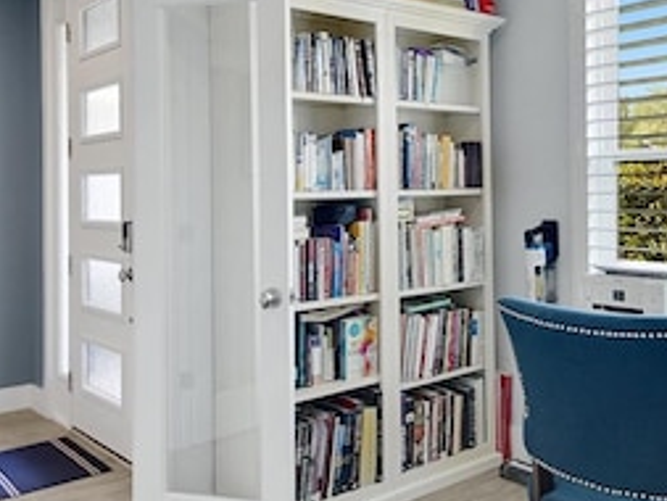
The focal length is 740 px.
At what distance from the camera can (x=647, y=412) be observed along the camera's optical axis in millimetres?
1517

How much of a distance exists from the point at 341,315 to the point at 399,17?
1226 mm

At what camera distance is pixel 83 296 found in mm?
4242

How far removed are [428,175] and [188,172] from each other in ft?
3.18

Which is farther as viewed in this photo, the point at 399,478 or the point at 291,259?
the point at 399,478

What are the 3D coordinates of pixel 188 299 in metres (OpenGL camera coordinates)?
(-0.48, -0.16, -2.85)

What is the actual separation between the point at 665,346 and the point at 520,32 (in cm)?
214

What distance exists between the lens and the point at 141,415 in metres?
2.82

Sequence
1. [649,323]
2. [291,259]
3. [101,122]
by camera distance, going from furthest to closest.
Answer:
1. [101,122]
2. [291,259]
3. [649,323]

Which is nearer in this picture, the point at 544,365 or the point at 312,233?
the point at 544,365

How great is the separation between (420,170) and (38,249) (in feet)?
8.62

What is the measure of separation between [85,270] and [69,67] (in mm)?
1073

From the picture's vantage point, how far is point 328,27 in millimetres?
3137

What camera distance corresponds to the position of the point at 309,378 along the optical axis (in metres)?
2.92

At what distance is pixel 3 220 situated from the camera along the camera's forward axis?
4.70 m

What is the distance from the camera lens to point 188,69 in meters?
2.79

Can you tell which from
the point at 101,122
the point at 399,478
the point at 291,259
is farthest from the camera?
the point at 101,122

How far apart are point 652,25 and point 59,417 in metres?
3.66

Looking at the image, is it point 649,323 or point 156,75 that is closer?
point 649,323

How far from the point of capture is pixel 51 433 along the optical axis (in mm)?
4332

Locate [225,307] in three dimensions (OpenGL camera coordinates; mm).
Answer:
(-355, -194, -2833)

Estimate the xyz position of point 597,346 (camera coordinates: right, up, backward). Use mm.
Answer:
(570, -209, -1536)

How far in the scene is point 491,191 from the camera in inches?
132
